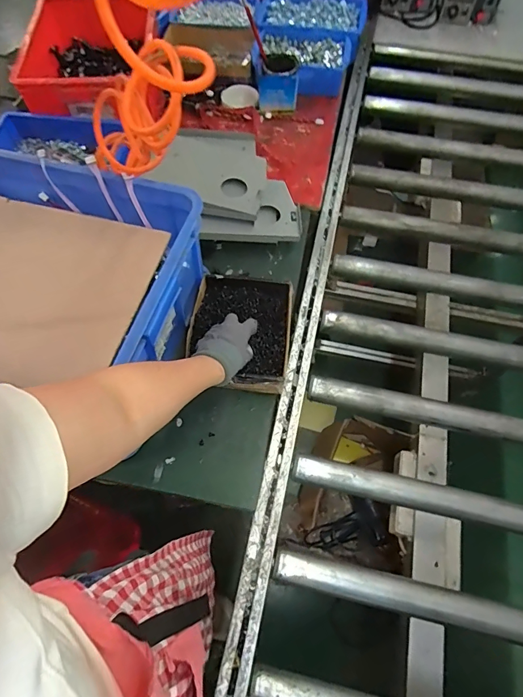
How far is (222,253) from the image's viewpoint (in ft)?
2.763

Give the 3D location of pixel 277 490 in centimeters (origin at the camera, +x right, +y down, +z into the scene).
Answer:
(2.6, 22.5, 63.1)

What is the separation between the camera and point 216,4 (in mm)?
1173

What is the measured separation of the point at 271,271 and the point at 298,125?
462 millimetres

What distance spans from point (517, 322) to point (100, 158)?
1.080 m

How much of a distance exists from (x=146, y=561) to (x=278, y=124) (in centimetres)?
101.5

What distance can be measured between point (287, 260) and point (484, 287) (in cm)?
41.3

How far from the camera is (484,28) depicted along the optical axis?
1.286 meters

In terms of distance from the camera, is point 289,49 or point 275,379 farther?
point 289,49

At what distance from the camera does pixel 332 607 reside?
3.700 feet

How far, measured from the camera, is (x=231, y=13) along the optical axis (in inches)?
46.93

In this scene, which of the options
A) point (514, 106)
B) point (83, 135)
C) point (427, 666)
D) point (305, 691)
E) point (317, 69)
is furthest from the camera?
point (514, 106)

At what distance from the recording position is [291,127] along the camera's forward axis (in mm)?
1020

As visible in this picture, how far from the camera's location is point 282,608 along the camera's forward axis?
115.5 centimetres

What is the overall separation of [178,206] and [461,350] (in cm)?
59.1

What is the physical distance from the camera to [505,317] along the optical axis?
109.1cm

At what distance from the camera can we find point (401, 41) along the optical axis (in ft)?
4.259

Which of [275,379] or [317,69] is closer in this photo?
[275,379]

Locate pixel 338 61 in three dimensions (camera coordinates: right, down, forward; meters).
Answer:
(0.209, -0.775, 1.077)

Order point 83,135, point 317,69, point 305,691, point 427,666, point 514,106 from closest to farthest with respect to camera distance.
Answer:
point 305,691, point 427,666, point 83,135, point 317,69, point 514,106

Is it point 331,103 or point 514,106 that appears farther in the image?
point 514,106

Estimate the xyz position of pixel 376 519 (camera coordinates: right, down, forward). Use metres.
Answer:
(0.328, 0.490, 1.140)

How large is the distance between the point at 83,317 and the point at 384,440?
39.22 inches
